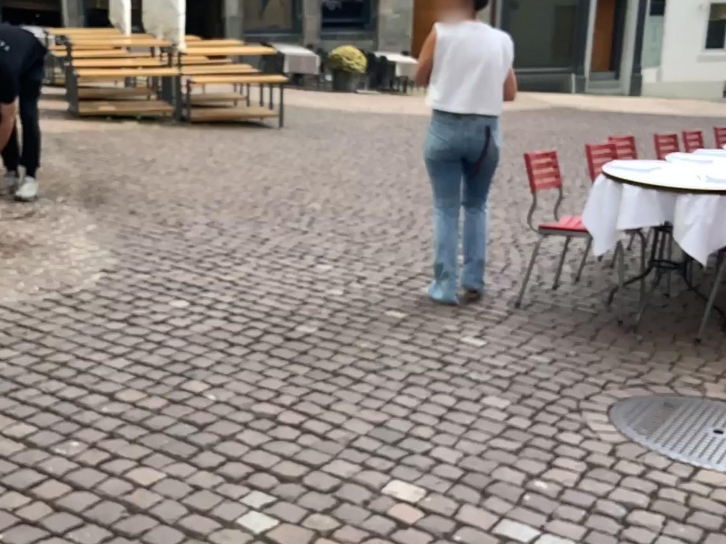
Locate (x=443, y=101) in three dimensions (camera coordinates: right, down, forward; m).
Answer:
(0.37, -0.80, 4.86)

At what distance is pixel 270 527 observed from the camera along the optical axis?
273 cm

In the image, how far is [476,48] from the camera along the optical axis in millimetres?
4773

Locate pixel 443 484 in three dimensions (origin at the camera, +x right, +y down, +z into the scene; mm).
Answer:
(235, 632, 3105)

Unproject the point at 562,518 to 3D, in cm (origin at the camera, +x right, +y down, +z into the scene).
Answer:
(56, 70, 299)

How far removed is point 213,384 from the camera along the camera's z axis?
370 centimetres

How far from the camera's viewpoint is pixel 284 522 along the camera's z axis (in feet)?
9.08

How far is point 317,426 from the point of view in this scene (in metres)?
3.42

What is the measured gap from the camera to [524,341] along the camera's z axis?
4616mm

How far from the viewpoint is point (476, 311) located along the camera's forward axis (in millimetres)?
4973

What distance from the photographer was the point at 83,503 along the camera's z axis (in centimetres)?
274

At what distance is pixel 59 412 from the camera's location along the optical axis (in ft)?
10.8
